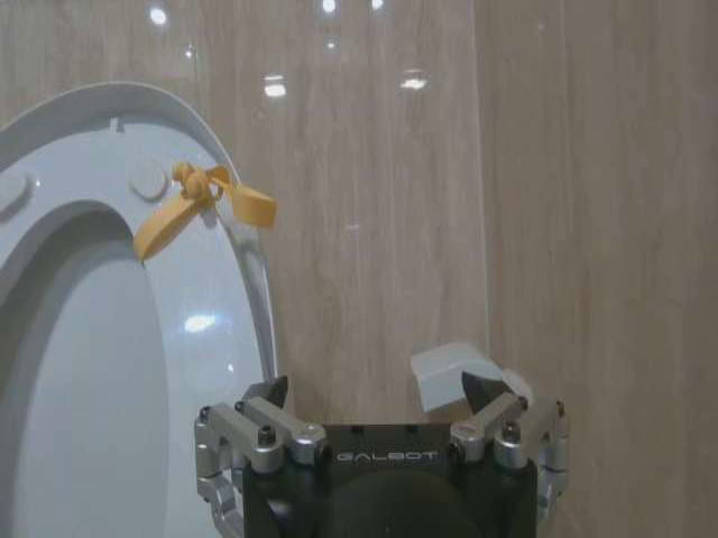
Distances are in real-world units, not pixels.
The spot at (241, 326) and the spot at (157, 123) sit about nineteen centimetres from each other.
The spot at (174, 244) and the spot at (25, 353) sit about twenty-one centimetres from each other.
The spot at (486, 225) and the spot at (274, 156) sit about forty-one centimetres from each other.
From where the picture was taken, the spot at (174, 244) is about thirty-four centimetres away.
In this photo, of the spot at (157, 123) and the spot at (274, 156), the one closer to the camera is the spot at (157, 123).
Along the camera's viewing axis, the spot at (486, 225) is sixty-seven centimetres out.
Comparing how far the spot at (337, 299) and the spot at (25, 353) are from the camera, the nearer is the spot at (25, 353).
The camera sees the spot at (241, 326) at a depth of thirty-two centimetres.
